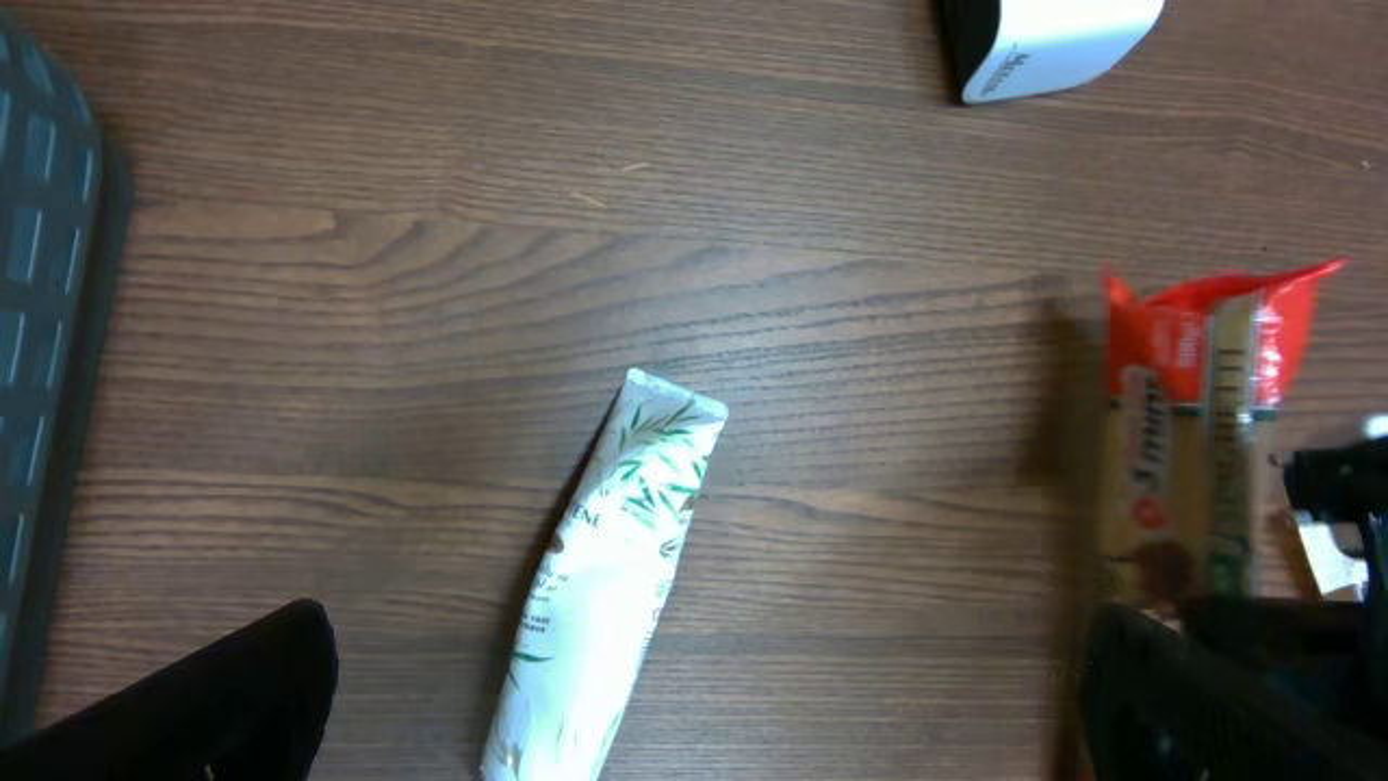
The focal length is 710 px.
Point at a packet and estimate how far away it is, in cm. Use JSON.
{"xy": [599, 589], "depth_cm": 29.2}
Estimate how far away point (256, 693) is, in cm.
7.9
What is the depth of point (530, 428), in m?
0.33
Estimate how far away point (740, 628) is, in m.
0.34
